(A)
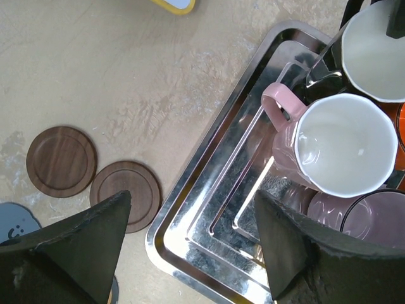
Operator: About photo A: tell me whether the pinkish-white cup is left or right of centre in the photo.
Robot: Right.
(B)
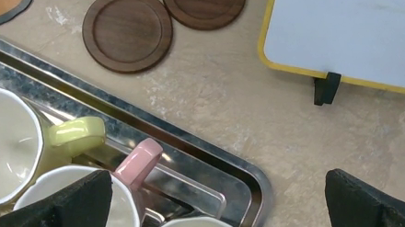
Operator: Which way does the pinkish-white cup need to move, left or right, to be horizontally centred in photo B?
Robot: Right.
